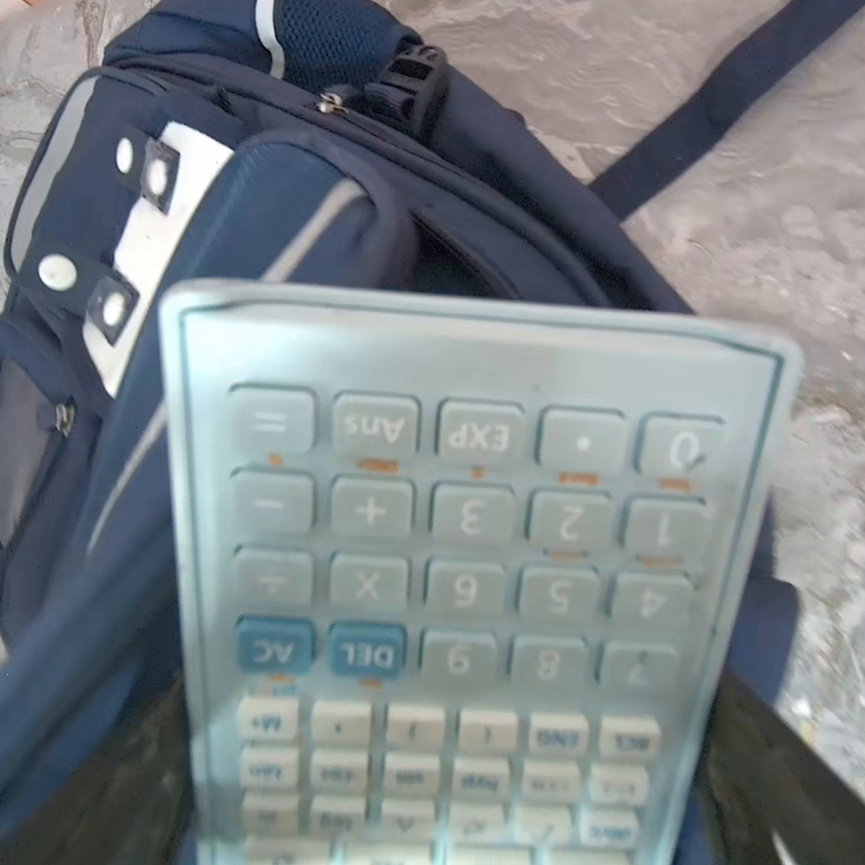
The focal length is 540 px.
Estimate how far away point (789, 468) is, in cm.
22.3
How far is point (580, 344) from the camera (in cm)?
6.6
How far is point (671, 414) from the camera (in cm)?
6.8
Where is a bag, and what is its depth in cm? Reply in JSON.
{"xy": [249, 80], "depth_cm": 22.8}
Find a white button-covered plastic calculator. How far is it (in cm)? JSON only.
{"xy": [468, 484], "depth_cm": 6.9}
